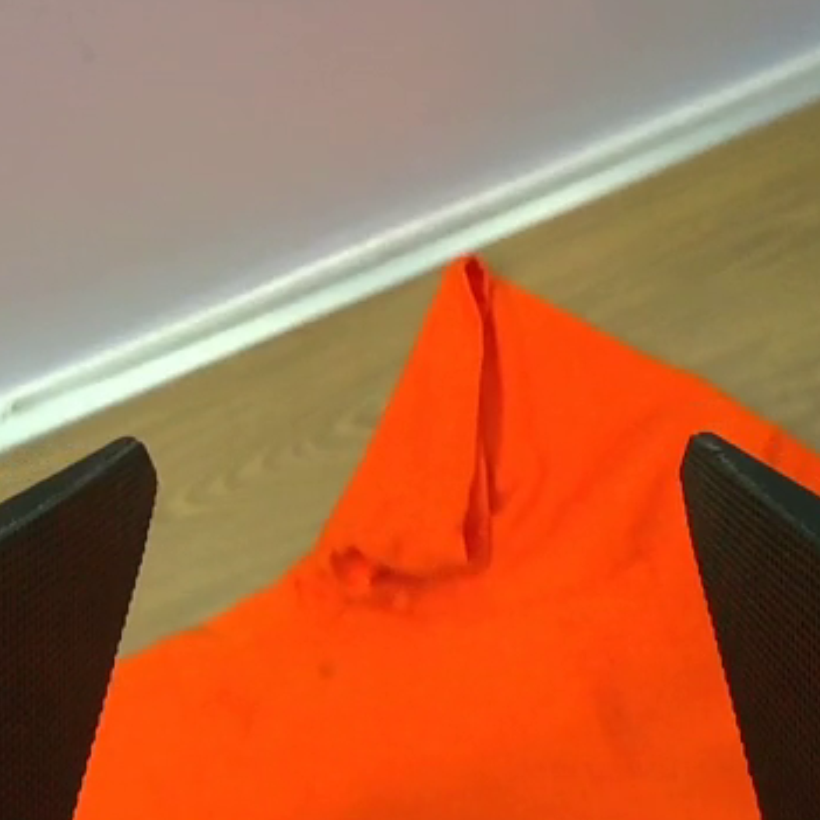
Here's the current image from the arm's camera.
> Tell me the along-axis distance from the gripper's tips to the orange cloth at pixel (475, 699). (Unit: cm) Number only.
4.2
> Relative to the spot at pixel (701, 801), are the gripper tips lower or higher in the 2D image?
higher
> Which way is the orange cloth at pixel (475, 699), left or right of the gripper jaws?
right
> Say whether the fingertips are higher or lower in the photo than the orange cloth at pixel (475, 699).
higher
